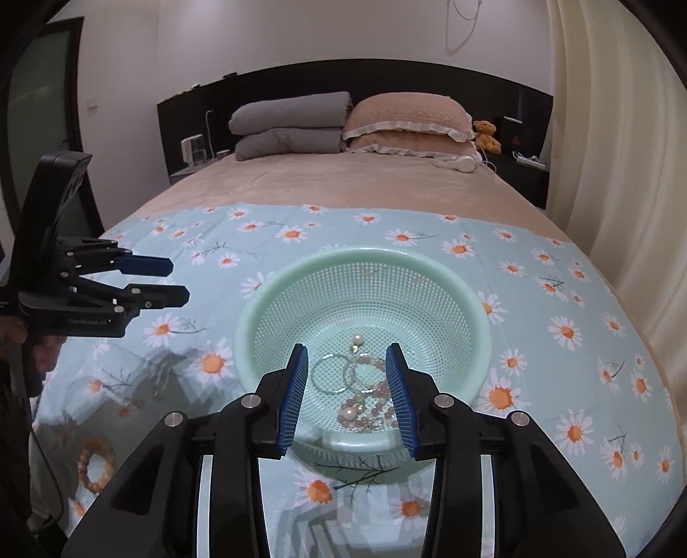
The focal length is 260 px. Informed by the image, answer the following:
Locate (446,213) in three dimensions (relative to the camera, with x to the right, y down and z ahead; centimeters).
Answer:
(24.0, -16.6, 56.1)

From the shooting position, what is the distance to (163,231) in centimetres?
54.3

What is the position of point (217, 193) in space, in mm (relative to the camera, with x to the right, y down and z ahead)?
(-412, -301, 764)

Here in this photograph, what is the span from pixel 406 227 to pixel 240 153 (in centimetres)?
117.0

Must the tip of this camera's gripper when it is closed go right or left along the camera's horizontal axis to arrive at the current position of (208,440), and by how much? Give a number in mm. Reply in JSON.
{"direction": "left", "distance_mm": 41}

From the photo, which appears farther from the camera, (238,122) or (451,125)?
(238,122)

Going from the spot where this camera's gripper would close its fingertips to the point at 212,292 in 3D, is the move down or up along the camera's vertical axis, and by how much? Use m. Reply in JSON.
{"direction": "up", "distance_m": 0.026}

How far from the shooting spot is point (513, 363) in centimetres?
23.6

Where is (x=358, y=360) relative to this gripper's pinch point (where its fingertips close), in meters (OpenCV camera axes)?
(0.015, 0.040, 0.132)

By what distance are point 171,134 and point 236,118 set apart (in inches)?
41.82

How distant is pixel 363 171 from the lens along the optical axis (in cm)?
87.6

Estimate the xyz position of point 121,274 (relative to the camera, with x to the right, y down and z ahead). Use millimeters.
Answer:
(-449, -22, 399)

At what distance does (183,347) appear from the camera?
0.271 metres

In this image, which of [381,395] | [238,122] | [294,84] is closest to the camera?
[381,395]

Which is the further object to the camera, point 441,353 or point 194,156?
point 194,156

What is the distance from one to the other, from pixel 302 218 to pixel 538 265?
1.581ft

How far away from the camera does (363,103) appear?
117.5cm

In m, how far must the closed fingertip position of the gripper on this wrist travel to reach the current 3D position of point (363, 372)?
0.132

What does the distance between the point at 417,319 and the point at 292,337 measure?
13.7 centimetres

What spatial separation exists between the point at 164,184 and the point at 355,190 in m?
2.077

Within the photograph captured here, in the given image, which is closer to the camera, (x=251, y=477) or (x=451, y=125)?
(x=251, y=477)

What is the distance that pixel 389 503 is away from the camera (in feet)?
0.495

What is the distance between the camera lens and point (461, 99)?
121.6 cm

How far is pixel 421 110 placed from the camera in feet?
3.418

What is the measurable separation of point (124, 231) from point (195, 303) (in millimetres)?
581

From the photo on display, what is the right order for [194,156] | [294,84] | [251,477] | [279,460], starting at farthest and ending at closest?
1. [194,156]
2. [294,84]
3. [279,460]
4. [251,477]

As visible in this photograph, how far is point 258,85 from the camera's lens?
133.7 cm
